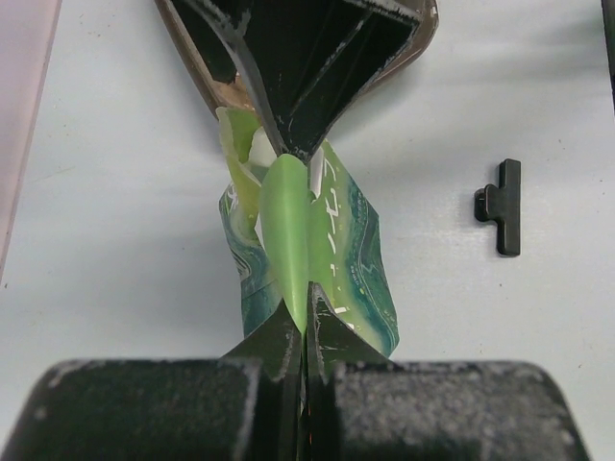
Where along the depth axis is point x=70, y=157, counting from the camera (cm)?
about 48.1 cm

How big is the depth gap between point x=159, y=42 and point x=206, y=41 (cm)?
about 29.8 cm

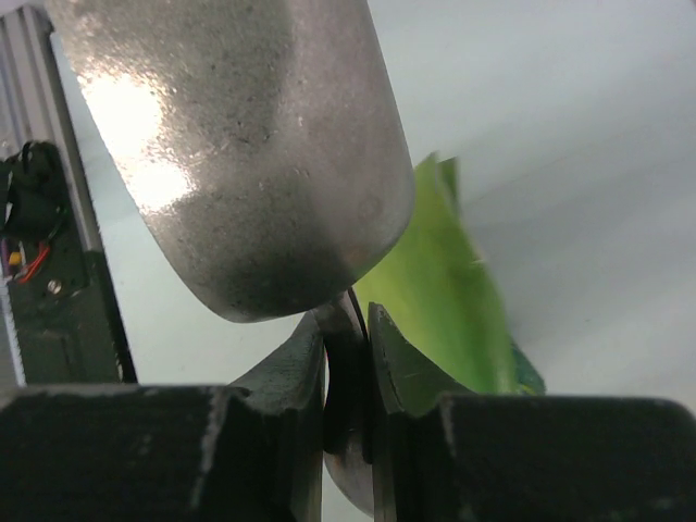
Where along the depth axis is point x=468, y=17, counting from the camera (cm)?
about 47.2 cm

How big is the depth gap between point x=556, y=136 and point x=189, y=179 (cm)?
about 35.6 cm

